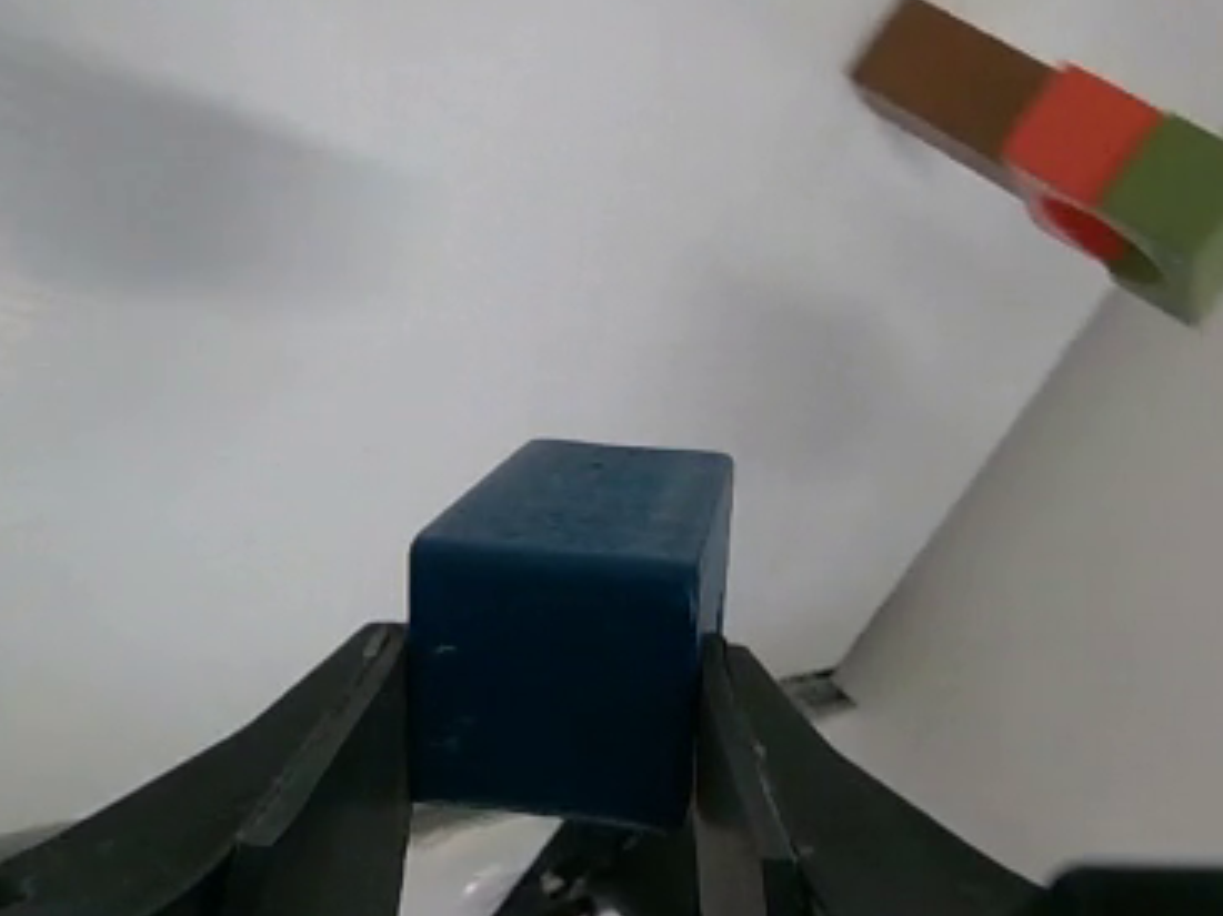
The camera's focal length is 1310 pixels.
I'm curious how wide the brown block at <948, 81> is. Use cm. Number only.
3.3
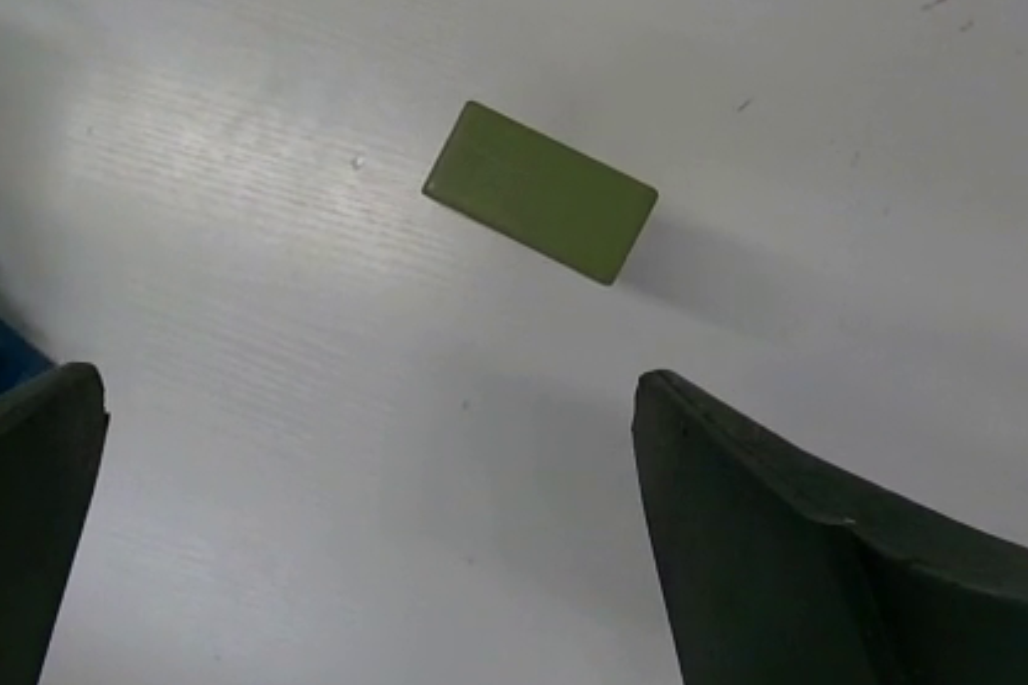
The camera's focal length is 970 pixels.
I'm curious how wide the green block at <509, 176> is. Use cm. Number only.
2.9
